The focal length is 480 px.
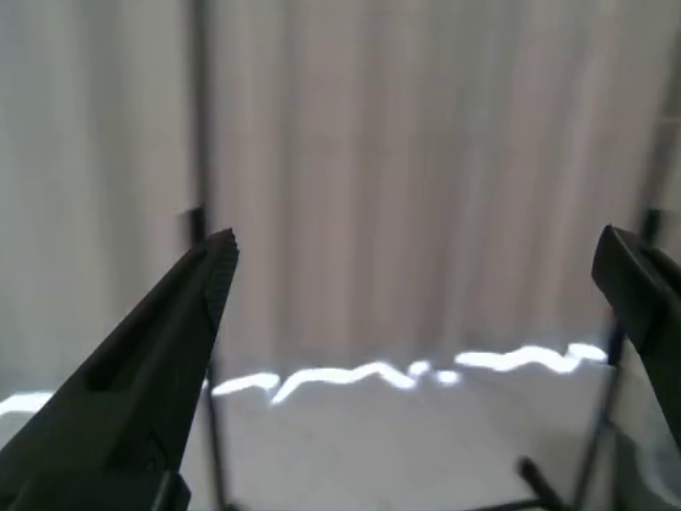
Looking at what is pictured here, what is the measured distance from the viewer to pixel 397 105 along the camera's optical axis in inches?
49.62

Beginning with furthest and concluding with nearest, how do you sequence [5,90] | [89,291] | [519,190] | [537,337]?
[537,337]
[519,190]
[89,291]
[5,90]

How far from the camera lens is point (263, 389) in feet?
4.679

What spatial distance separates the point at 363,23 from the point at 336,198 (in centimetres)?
44.9

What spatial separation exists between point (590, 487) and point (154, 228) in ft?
3.893

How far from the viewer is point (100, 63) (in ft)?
3.631

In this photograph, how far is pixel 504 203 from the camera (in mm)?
1425

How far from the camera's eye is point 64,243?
1.220m

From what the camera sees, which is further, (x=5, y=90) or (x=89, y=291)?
(x=89, y=291)

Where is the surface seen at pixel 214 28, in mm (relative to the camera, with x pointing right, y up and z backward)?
(-293, 531, -1128)

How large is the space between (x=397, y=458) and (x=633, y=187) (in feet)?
3.789

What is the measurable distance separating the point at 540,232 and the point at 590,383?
0.537 metres

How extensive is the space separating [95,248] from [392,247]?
0.781 metres

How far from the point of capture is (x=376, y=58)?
1213mm

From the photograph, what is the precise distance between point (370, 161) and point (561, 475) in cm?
95.2

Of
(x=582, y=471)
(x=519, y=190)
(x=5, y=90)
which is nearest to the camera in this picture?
(x=582, y=471)

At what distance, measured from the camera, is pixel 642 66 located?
1374 mm

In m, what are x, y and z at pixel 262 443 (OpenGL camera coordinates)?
(-0.200, -0.486, -1.236)

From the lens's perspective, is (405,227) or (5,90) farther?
(405,227)

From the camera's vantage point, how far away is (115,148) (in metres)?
1.169

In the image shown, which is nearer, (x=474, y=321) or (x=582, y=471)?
(x=582, y=471)

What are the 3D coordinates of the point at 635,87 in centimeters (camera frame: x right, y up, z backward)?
(91.5, 52.2, -139.4)

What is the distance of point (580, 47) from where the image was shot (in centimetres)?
132.4
